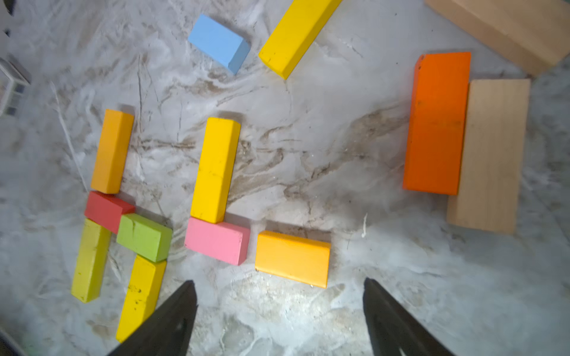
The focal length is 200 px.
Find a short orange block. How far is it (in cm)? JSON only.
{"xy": [293, 258], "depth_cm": 15.9}
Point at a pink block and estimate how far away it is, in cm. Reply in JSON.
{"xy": [217, 241], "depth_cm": 18.0}
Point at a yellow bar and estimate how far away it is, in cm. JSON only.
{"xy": [214, 169], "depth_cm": 18.5}
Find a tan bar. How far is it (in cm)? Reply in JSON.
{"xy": [491, 154], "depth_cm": 12.5}
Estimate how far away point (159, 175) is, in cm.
22.5
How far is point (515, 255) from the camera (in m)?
0.13
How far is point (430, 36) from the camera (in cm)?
15.0
